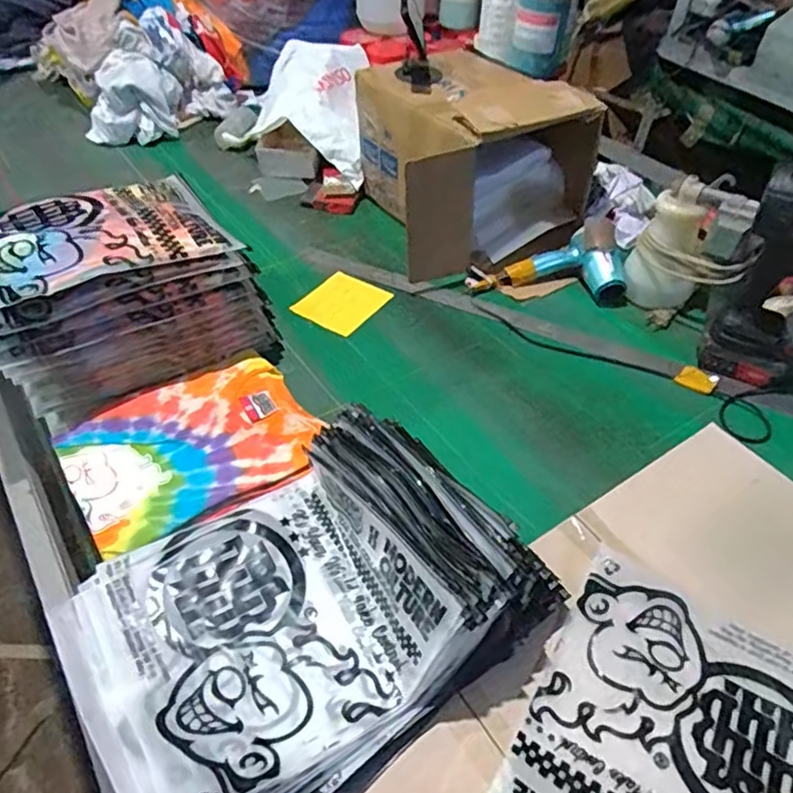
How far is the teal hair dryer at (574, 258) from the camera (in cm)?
99.4
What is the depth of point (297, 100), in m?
1.17
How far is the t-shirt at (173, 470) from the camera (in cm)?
73.3
